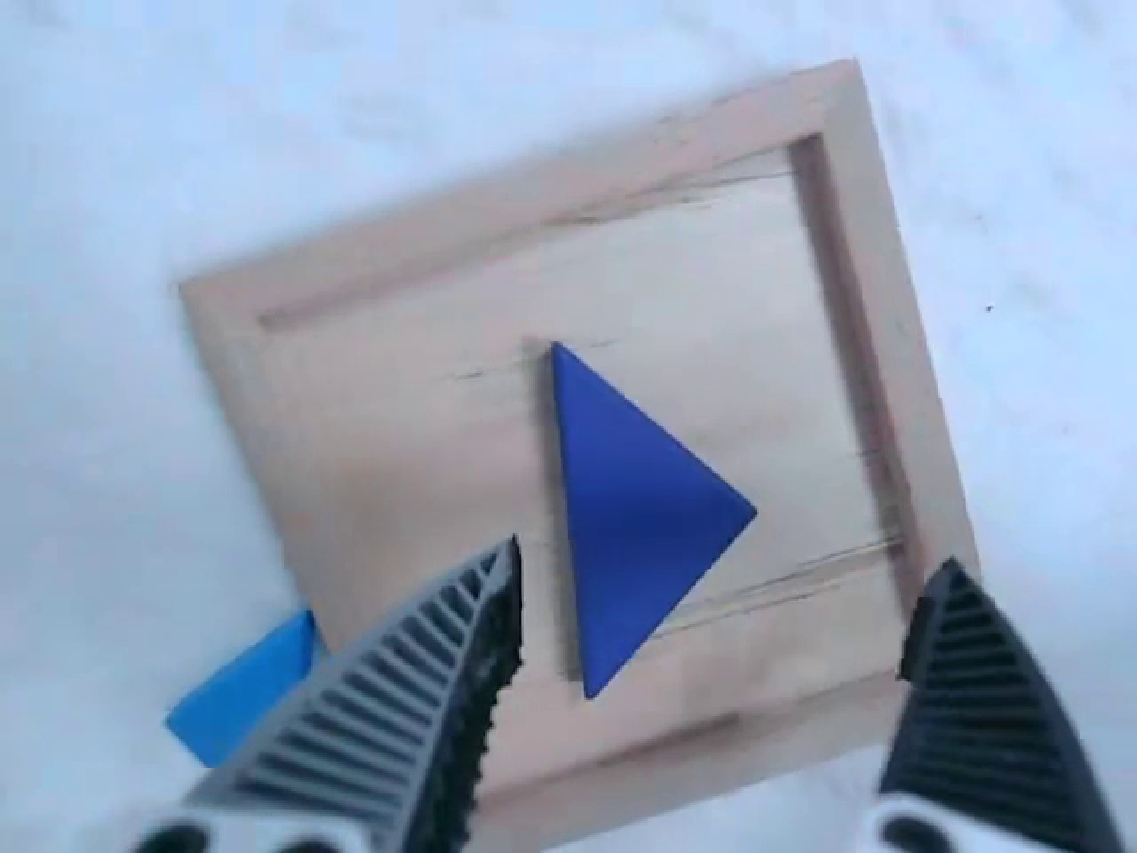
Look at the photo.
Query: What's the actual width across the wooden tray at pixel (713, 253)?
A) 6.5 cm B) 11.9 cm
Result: B
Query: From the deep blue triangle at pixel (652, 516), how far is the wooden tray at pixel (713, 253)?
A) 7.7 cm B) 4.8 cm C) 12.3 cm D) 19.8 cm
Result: B
